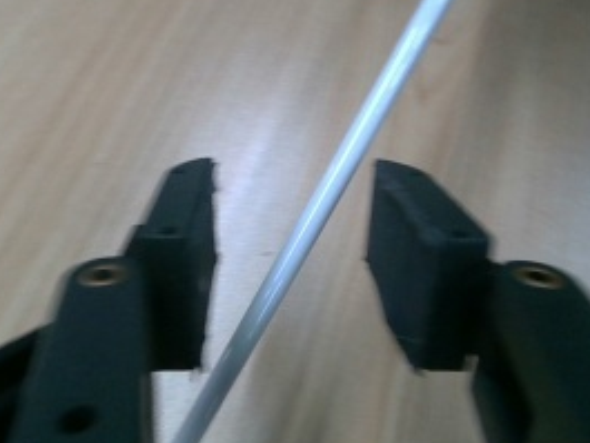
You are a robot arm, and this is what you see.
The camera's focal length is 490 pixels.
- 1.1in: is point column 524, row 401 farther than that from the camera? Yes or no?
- yes
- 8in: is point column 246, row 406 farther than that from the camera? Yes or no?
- no
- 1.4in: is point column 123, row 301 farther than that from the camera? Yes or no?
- yes
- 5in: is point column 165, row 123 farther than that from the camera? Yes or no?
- yes
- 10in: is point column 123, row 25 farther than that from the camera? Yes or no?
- no
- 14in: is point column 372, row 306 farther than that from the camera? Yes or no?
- no
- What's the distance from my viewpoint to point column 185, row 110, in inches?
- ~7.1in
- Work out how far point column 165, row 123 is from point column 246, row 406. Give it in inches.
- ~4.1in
